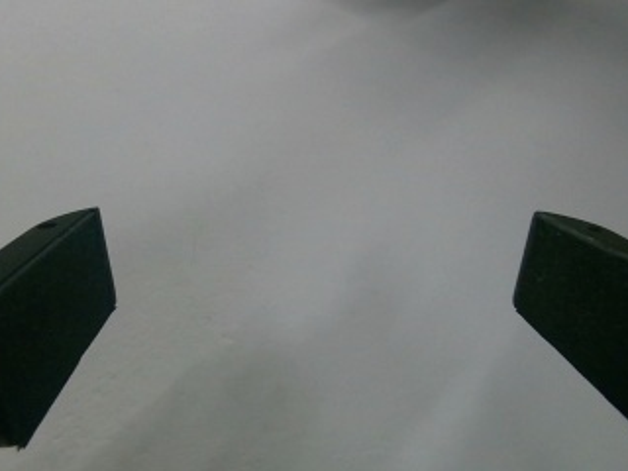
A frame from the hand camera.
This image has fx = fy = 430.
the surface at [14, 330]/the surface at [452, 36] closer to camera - The surface at [14, 330].
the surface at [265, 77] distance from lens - 23.4 centimetres.
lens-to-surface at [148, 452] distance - 11.9 centimetres.
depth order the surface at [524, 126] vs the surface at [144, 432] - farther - The surface at [524, 126].
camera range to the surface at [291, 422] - 12.9 centimetres.
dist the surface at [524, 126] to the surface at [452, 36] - 9.0 centimetres.
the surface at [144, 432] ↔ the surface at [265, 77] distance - 18.5 centimetres.
